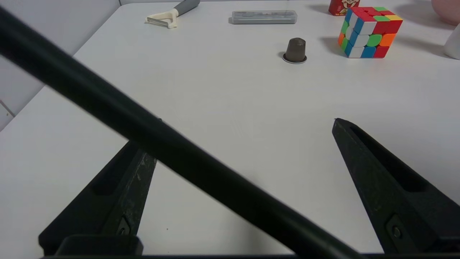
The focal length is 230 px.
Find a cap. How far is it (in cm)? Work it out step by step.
Pixel: (294, 51)
Edge pixels: (294, 37), (294, 63)
Apparent size = 63 − 37 = 26 px
True size ≈ 3.6 cm
Distance from the camera = focal length × true size / apparent size = 230 × 3.6 / 26 = 31.8 cm
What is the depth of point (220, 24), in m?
0.452
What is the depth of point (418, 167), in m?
0.208
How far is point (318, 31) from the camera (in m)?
0.423
